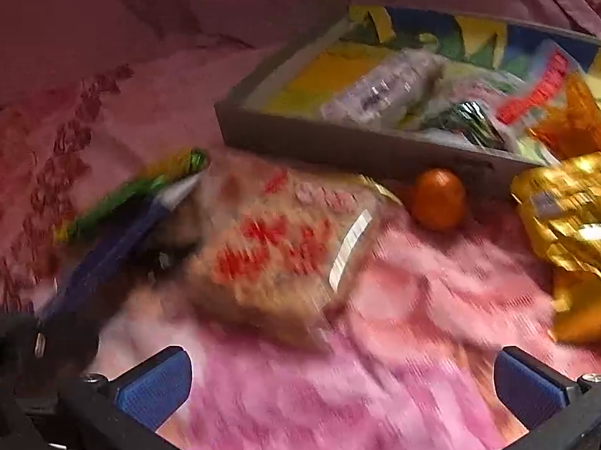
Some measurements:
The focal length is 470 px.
**Question:** Coming at the small round orange fruit at (439, 194) from the side opposite the gold packet at (573, 214): is that the left or right in the camera image?
**Answer:** left

**Question:** If the small round orange fruit at (439, 194) and the gold packet at (573, 214) were both pushed rightward across the camera's view, which of the gold packet at (573, 214) or the small round orange fruit at (439, 194) would be in the lead?
**Answer:** the gold packet

